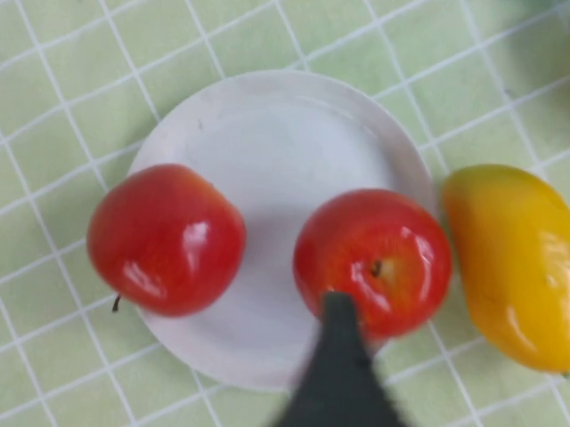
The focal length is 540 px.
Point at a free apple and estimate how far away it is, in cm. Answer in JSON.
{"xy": [166, 236], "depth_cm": 25.4}
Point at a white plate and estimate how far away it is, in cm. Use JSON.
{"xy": [283, 140], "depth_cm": 32.3}
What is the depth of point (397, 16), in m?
0.318
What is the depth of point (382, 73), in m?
0.319
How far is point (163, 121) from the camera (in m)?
0.314
